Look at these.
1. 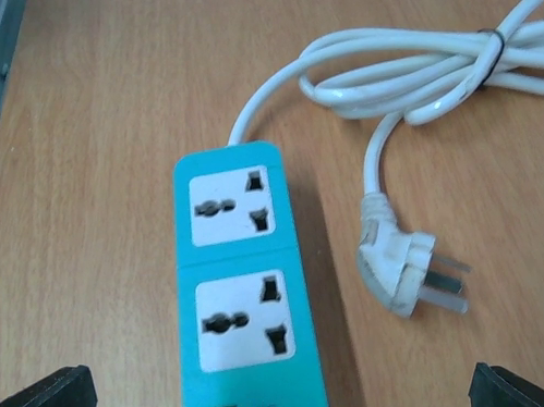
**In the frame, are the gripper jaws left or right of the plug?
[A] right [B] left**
[B]

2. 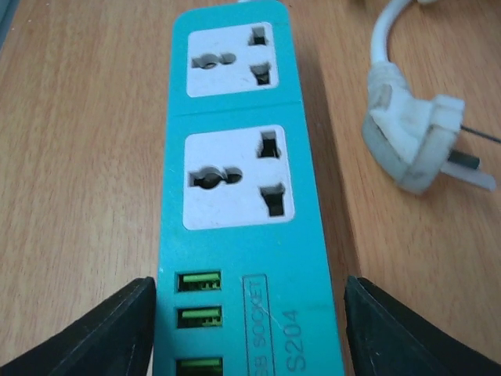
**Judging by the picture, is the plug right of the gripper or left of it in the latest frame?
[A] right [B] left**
[A]

